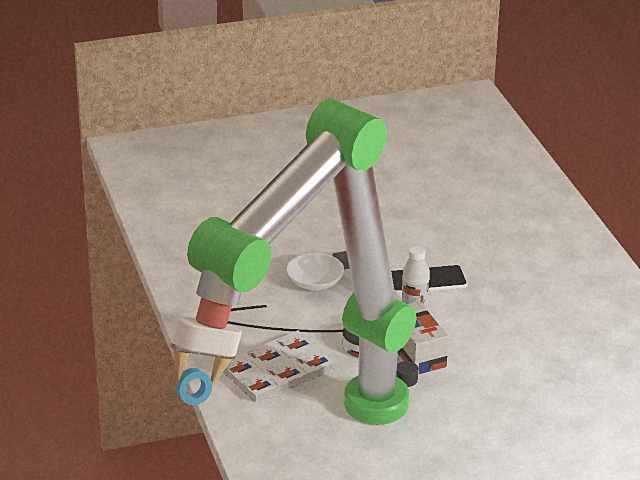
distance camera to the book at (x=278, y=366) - 3.48 meters
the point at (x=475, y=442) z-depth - 3.34 meters
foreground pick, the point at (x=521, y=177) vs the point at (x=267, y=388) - the point at (x=267, y=388)
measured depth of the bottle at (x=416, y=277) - 3.56 meters
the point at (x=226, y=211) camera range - 3.94 meters
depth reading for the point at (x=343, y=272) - 3.71 meters
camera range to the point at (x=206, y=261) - 2.90 meters
